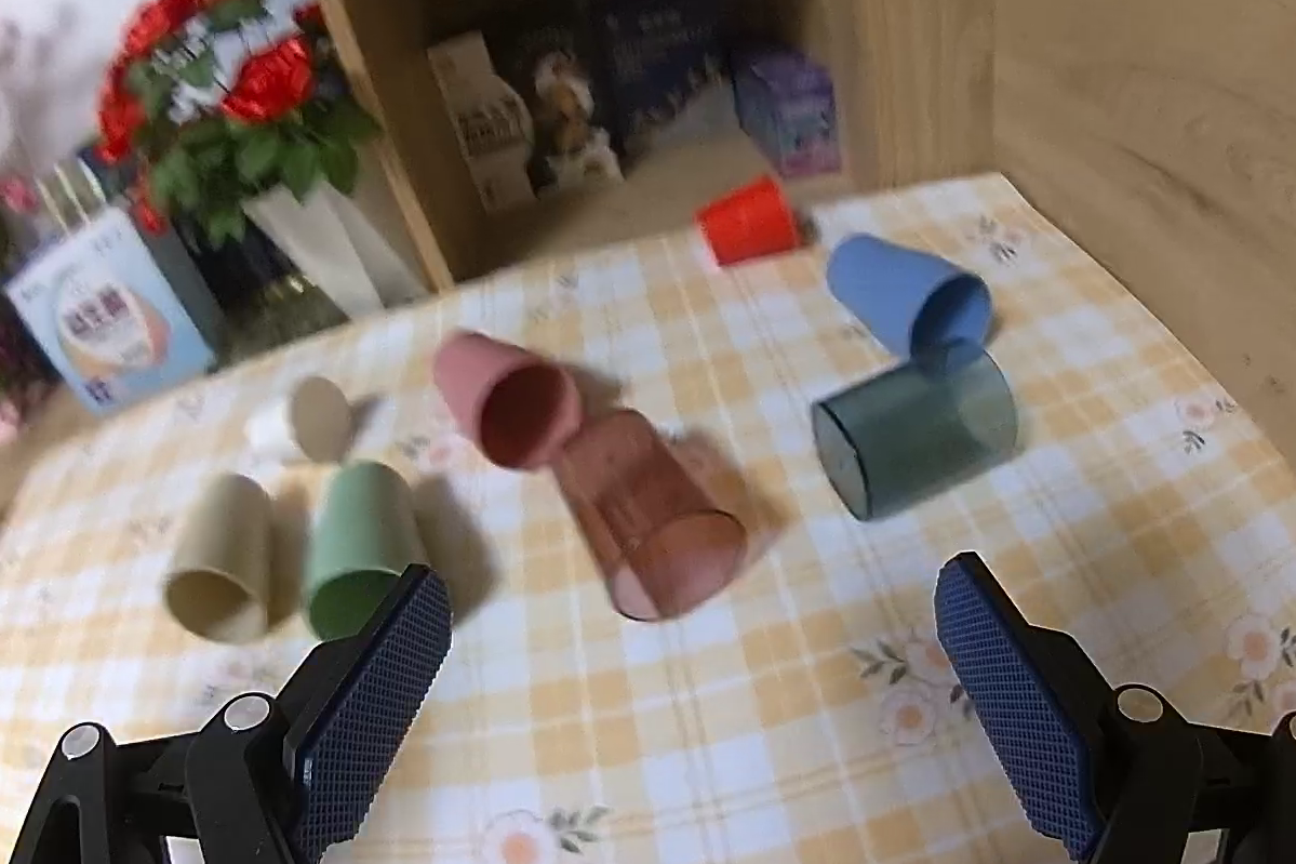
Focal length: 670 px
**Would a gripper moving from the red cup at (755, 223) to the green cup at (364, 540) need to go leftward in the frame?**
Yes.

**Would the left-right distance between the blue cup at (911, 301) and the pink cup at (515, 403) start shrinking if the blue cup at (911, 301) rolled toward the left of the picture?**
Yes.

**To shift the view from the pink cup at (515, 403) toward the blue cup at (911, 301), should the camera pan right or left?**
Right.

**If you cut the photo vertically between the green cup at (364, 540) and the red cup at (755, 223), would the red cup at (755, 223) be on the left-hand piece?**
No.

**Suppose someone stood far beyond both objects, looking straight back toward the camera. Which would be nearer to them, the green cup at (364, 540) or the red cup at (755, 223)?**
The red cup.

